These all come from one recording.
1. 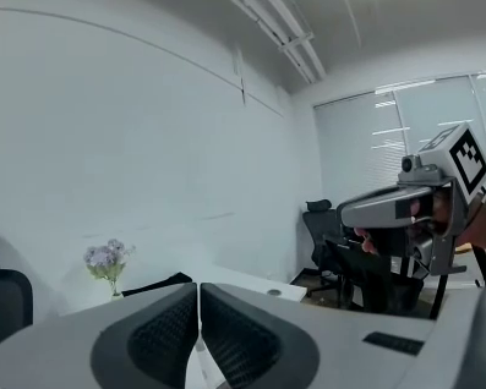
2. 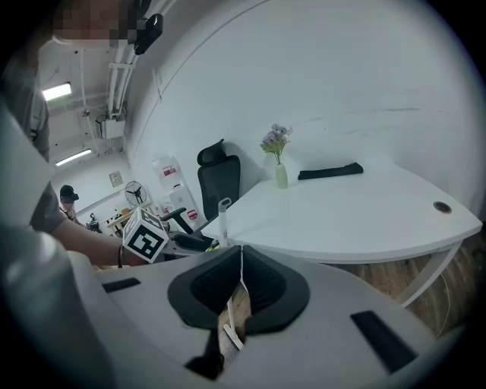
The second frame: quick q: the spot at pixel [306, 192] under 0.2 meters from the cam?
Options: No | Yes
No
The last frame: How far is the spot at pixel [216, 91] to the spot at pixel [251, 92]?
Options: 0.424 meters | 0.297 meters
0.297 meters
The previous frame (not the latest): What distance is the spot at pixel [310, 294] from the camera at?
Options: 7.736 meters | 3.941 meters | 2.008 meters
2.008 meters
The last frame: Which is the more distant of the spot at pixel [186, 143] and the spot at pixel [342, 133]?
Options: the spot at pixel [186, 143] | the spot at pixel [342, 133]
the spot at pixel [186, 143]
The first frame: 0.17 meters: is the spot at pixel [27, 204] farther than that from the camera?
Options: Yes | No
Yes
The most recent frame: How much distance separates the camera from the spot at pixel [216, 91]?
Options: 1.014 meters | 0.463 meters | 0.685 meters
0.685 meters
